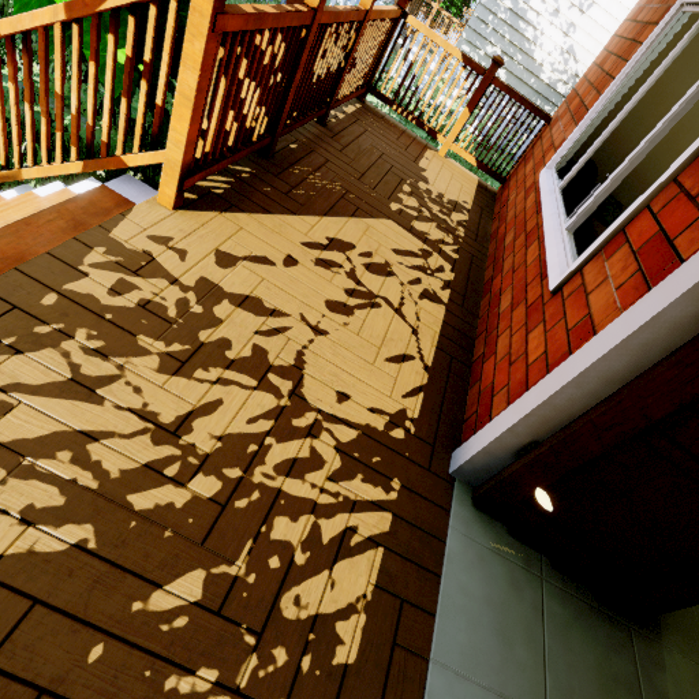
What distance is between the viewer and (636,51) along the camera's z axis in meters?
3.03

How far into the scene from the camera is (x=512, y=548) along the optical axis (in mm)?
1903

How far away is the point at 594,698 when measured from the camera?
5.30ft

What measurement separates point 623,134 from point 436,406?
406cm

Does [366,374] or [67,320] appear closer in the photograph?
[67,320]

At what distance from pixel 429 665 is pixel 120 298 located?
181cm

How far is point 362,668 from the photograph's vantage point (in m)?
1.37

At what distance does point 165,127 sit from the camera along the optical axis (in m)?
3.49

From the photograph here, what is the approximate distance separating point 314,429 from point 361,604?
2.22ft

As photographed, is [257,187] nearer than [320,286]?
No

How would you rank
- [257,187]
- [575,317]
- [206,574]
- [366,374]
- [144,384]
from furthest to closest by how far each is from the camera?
1. [257,187]
2. [366,374]
3. [575,317]
4. [144,384]
5. [206,574]

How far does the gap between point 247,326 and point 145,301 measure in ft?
1.41

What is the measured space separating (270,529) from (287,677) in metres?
0.43

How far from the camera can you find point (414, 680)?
1.41 m

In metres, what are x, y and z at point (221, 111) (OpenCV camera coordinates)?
(-0.63, -1.20, 2.26)

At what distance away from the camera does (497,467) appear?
1.90 m

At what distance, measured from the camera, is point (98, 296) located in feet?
6.03

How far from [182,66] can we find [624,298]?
202cm

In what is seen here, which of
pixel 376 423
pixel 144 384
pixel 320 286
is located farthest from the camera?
pixel 320 286

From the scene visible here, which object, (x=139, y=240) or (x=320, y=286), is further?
(x=320, y=286)

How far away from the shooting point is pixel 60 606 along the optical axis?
1.19 m

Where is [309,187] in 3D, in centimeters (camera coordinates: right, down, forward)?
(-28, -116, 316)

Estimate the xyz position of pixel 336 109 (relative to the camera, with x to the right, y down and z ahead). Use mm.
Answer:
(-115, -2402, 4414)
